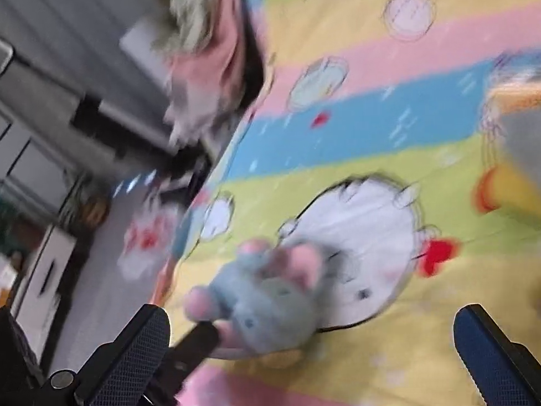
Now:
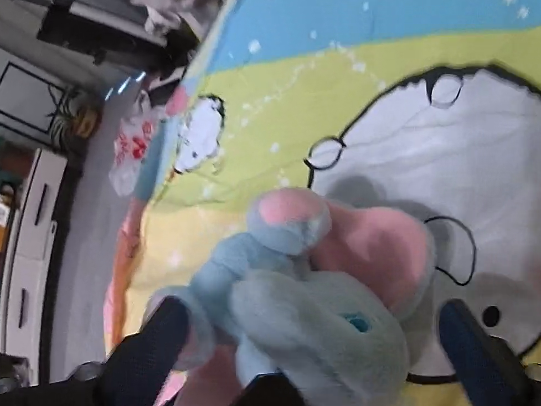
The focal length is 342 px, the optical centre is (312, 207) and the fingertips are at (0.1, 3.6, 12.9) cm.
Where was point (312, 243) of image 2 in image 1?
[264, 264]
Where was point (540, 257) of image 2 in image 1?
[385, 265]
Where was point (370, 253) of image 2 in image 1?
[296, 268]
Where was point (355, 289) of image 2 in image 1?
[287, 283]
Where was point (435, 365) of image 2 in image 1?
[333, 322]
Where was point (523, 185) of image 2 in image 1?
[377, 232]
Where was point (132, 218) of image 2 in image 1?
[167, 268]
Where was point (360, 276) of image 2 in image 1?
[294, 275]
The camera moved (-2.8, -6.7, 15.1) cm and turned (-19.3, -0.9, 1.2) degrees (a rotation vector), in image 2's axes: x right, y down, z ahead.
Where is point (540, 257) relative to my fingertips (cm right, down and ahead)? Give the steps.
In image 1: (385, 265)
Lens distortion: too large to triangulate
Depth ≈ 11.4 cm
Right of the camera ≈ 9.1 cm
Down from the camera ≈ 2.0 cm
Offset = (right, down, depth) - fingertips = (9.1, 2.0, 11.4) - (0.1, 3.6, 12.9) = (9.0, -1.6, -1.5) cm
Is that point where the fingertips would close? no
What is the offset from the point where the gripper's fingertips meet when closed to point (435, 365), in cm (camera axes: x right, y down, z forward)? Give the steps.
In image 1: (333, 322)
Lens distortion: too large to triangulate
Depth ≈ 12.5 cm
Right of the camera ≈ 5.1 cm
Down from the camera ≈ 6.6 cm
Offset = (right, down, depth) - fingertips = (5.1, 6.6, 12.5) - (0.1, 3.6, 12.9) = (5.0, 3.0, -0.4) cm
Is that point where the fingertips would close? no
